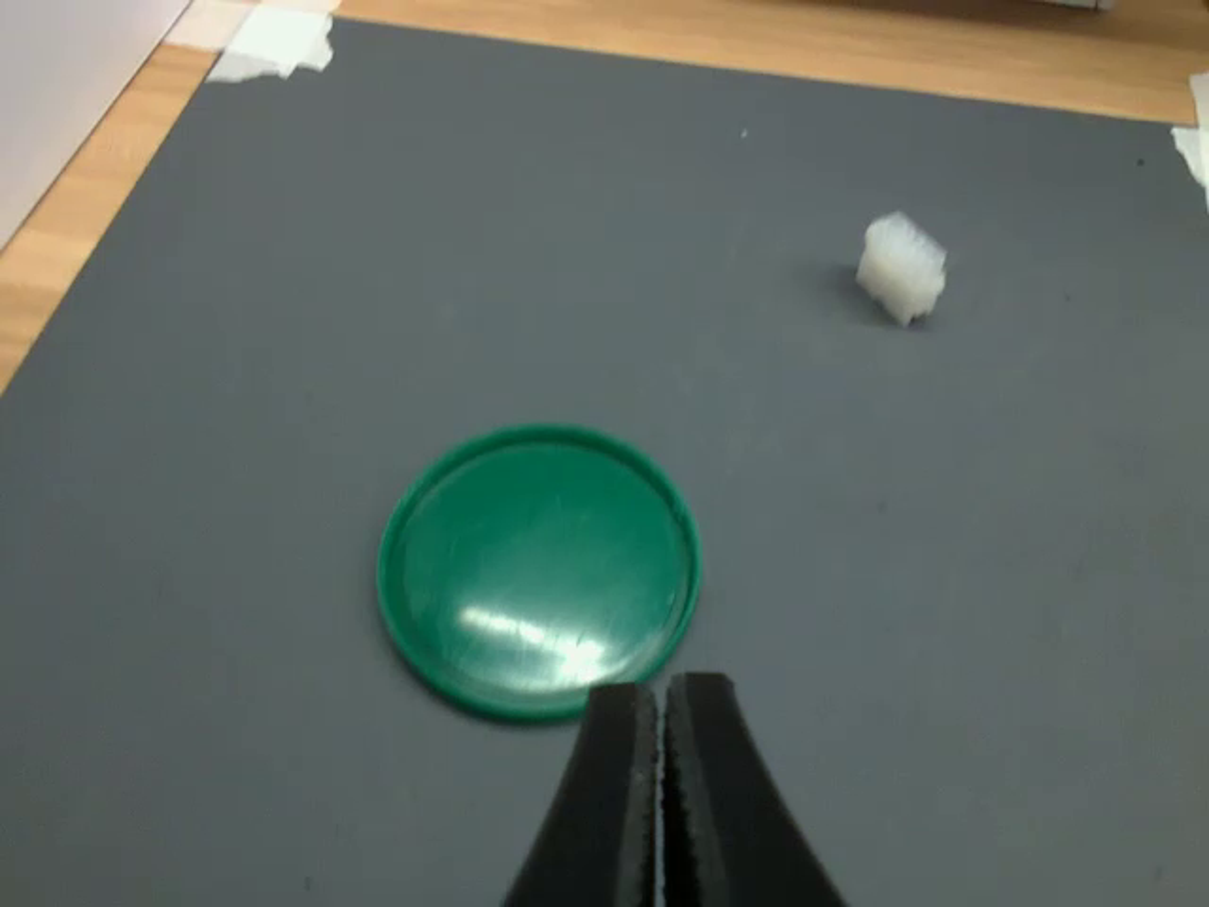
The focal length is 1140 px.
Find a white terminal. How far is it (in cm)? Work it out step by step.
Position in the image: (900, 273)
Edge pixels: (867, 232), (936, 302)
Apparent span = √((936 − 867)² + (302 − 232)²) = 98 px
Physical span ≈ 3.2 cm
Distance from the camera = focal length × physical span / apparent span = 1140 × 3.2 / 98 = 37.2 cm
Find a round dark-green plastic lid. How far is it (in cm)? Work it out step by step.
Position in the image: (539, 558)
Edge pixels: (394, 645), (679, 495)
Apparent span = √((679 − 394)² + (645 − 495)²) = 322 px
Physical span ≈ 8.8 cm
Distance from the camera = focal length × physical span / apparent span = 1140 × 8.8 / 322 = 31.2 cm
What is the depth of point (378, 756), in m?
0.29
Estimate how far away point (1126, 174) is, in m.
0.41
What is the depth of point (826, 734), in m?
0.29
